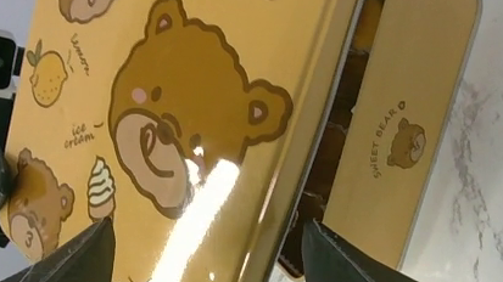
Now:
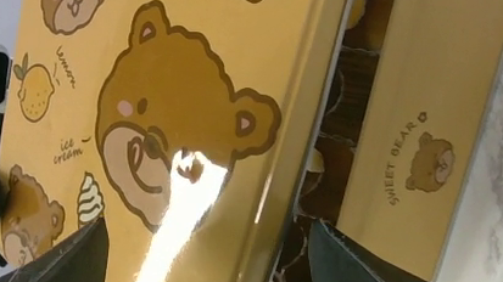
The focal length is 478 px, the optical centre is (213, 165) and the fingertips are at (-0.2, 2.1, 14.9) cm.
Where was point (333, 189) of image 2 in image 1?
[327, 164]
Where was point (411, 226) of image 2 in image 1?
[390, 196]
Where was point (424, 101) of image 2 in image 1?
[403, 92]
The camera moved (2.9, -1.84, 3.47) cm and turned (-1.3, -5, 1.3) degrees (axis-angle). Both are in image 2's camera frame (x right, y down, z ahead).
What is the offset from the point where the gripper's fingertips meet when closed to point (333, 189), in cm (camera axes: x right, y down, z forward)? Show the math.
Same point in image 1: (327, 164)
Lens distortion: small
Corrected for the turn = (327, 164) rotated by (1.3, 5, -1.3) degrees = (372, 150)
Parallax in x = 372 − 333 = 39 px
Pixels from centre = 372 − 213 = 159 px
Depth = (focal length × move right − pixels from centre × move ahead) ÷ parallax = (478 × 2.9 − 159 × 3.47) ÷ 39 = (1386.2 − 551.73) ÷ 39 = 834.47 ÷ 39 = 21.4 cm
Right of the camera = (x − centre x) × depth ÷ focal length = (333 − 213) × 21.4 ÷ 478 = 5.4 cm
Down from the camera = (y − centre y) × depth ÷ focal length = (189 − 165) × 21.4 ÷ 478 = 1.1 cm
Offset = (right, down, depth) − fingertips = (5.4, 1.1, 21.4) − (-0.2, 2.1, 14.9) = (5.6, -1.0, 6.5) cm
Between the fingers? no
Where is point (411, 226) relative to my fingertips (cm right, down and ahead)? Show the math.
Same point in image 1: (390, 196)
Lens distortion: small
Corrected for the turn = (390, 196) rotated by (1.3, 5, -1.3) degrees = (439, 181)
Parallax in y = 181 − 226 = -45 px
Pixels from centre = 181 − 165 = 16 px
Depth = (focal length × move down − pixels from centre × move ahead) ÷ parallax = (478 × (-1.84) − 16 × 3.47) ÷ (-45) = (-879.52 − 55.52) ÷ (-45) = -935.04 ÷ (-45) = 20.8 cm
Right of the camera = (x − centre x) × depth ÷ focal length = (411 − 213) × 20.8 ÷ 478 = 8.6 cm
Down from the camera = (y − centre y) × depth ÷ focal length = (226 − 165) × 20.8 ÷ 478 = 2.7 cm
Offset = (right, down, depth) − fingertips = (8.6, 2.7, 20.8) − (-0.2, 2.1, 14.9) = (8.8, 0.6, 5.9) cm
Between the fingers? no
